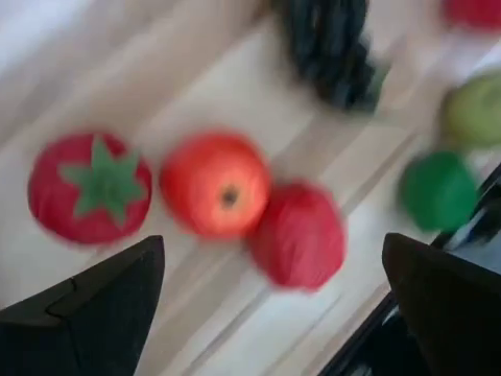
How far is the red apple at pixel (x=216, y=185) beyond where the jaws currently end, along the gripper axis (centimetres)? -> 9.7 cm.
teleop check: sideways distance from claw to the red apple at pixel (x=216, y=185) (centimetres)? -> Left 2.7 cm.
